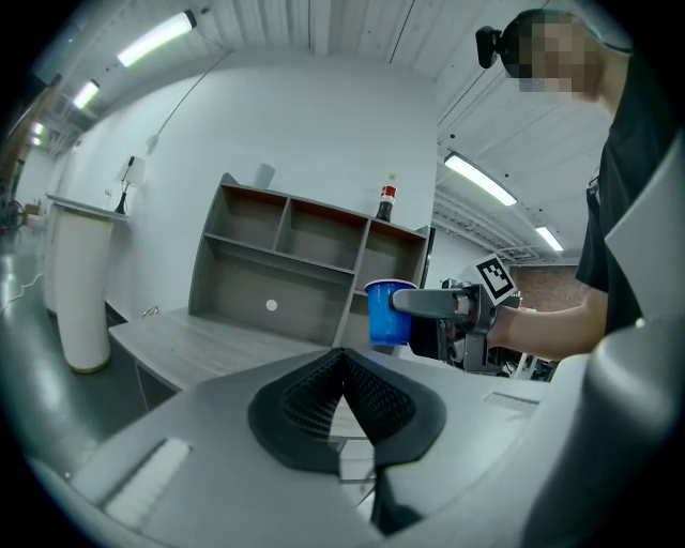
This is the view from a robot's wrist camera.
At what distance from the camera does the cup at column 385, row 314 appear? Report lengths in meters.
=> ~0.190 meters.
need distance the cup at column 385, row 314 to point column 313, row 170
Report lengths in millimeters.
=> ~759 millimeters.
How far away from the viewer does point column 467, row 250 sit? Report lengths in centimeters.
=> ~362.3 centimeters.
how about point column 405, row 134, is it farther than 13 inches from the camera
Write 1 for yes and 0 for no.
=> 1
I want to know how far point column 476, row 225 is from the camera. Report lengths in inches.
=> ~118.7 inches.
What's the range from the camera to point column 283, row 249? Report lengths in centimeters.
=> ~63.8 centimeters.
